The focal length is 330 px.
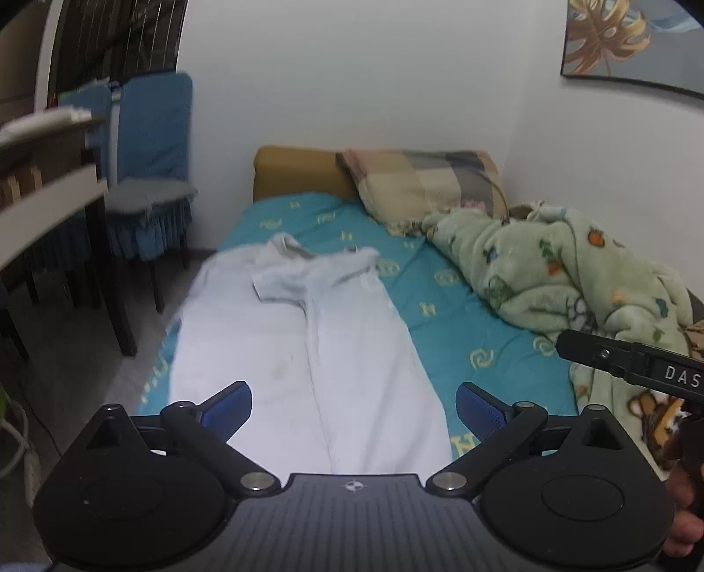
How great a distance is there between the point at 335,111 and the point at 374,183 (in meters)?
0.425

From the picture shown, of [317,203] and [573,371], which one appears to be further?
[317,203]

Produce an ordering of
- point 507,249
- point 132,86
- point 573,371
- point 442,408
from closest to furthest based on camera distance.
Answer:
point 442,408 < point 573,371 < point 507,249 < point 132,86

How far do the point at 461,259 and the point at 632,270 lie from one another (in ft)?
1.468

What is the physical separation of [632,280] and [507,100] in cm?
113.0

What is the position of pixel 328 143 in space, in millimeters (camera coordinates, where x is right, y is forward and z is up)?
(-111, 1261, 691)

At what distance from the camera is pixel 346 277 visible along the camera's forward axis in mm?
703

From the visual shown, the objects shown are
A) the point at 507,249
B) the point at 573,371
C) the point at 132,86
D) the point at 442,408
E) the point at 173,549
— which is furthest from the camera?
the point at 132,86

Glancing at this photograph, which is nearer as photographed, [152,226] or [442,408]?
[442,408]

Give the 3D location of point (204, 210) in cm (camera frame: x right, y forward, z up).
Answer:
(-70.2, 136.5, 44.7)

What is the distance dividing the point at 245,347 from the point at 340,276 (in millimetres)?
277

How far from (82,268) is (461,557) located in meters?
1.710

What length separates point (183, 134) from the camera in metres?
1.126

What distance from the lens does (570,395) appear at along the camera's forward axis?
520mm

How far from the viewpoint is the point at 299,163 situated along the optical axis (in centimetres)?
117.9

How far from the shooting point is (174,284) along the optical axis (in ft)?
4.267

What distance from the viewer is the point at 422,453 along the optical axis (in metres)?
0.367

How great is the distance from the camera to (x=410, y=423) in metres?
0.395

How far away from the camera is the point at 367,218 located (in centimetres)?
112.3

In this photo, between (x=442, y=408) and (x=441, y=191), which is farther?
(x=441, y=191)

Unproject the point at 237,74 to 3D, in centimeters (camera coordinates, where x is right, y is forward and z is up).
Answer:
(-49.1, 104.6, 97.0)

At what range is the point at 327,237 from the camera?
91.3 centimetres

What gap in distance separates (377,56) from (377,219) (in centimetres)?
74.0
